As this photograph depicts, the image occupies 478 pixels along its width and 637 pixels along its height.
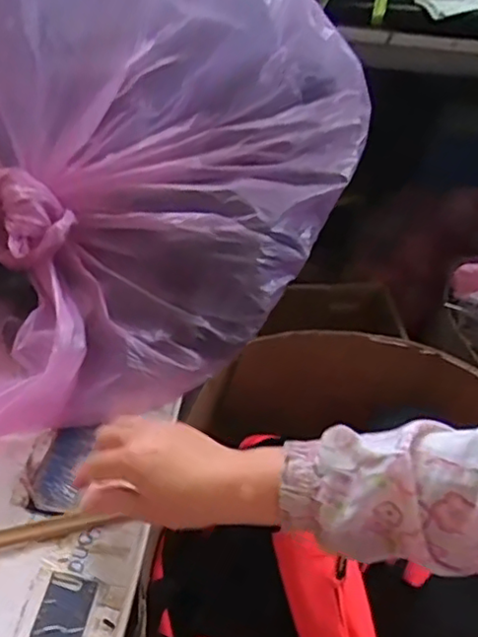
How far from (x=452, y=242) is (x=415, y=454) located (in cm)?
109.3

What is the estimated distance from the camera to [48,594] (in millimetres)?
455

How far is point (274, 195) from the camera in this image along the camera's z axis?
66.2cm

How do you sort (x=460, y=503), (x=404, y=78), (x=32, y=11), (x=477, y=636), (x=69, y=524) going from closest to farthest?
(x=460, y=503) → (x=69, y=524) → (x=32, y=11) → (x=477, y=636) → (x=404, y=78)

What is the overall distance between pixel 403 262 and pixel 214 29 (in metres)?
0.869

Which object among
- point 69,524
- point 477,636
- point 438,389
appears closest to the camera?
point 69,524

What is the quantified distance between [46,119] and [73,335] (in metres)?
0.220

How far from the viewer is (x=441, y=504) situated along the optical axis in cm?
39.6

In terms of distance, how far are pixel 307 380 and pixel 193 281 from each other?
53.8 cm

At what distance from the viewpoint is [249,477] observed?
16.83 inches

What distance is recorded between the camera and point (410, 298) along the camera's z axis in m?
1.421

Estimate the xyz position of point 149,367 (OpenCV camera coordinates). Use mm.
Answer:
(-84, 46, 583)

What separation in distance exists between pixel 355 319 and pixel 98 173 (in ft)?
3.007

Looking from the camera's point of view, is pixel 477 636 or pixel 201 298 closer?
pixel 201 298

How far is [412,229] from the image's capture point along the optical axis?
4.812 feet

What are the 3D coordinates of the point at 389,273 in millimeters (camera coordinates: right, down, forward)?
(317, -85, 1496)

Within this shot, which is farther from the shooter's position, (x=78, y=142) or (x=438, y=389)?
(x=438, y=389)

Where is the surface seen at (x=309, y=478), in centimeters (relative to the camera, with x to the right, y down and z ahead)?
(4.6, 10.7, 42.0)

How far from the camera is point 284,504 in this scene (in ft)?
1.371

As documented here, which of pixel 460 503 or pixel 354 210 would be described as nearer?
pixel 460 503

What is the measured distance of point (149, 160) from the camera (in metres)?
0.665

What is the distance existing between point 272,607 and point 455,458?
0.566 meters

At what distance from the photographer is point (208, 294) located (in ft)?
2.041
